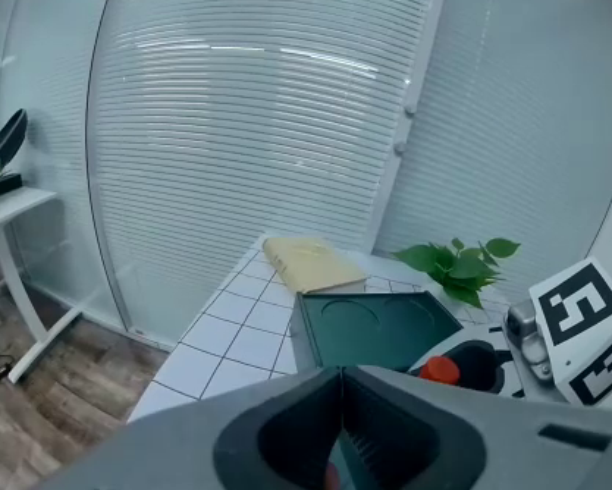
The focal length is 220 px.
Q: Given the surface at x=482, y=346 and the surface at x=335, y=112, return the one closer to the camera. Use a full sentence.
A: Between the surface at x=482, y=346 and the surface at x=335, y=112, the one that comes first in depth is the surface at x=482, y=346.
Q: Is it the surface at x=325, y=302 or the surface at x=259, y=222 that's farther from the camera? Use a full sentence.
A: Comparing the surface at x=325, y=302 with the surface at x=259, y=222, the object at greater depth is the surface at x=259, y=222.
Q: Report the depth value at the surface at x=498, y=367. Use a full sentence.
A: Seen from the camera, the surface at x=498, y=367 lies at a depth of 5 inches.
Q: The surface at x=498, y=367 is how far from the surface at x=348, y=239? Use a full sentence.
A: The Euclidean distance from the surface at x=348, y=239 to the surface at x=498, y=367 measures 23 inches.
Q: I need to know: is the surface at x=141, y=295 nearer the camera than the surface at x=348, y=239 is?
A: no
